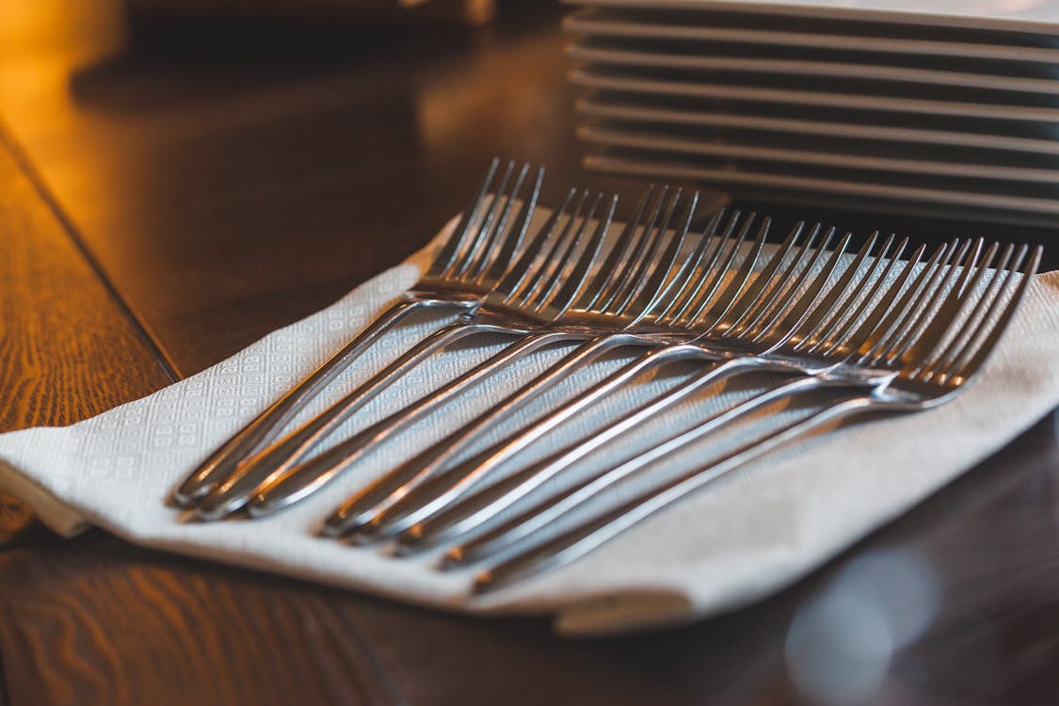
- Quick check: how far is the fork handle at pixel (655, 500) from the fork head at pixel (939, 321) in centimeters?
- 10.9 centimeters.
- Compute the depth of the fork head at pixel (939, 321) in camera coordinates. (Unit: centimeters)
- 45.0 centimeters.
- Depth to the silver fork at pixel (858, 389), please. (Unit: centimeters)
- 43.0 centimeters.
